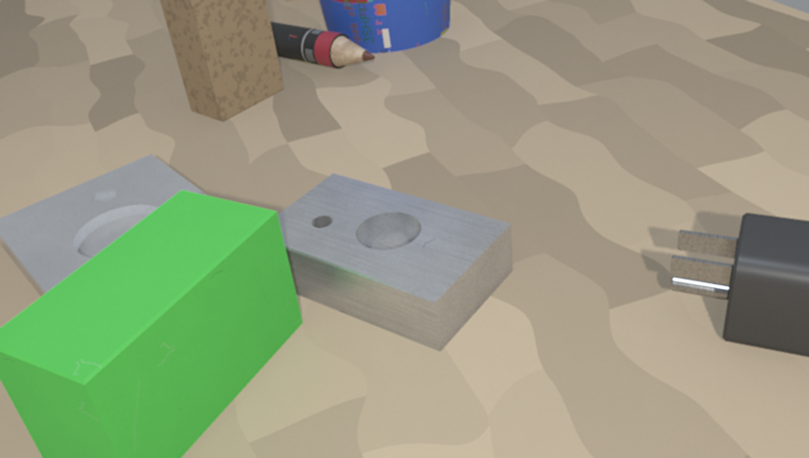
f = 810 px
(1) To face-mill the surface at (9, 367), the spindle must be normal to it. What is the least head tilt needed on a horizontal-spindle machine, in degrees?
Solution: 0
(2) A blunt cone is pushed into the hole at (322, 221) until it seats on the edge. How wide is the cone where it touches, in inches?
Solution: 0.3
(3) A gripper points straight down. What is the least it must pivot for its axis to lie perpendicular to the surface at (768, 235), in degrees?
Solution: 0
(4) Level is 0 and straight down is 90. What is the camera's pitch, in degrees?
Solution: 34
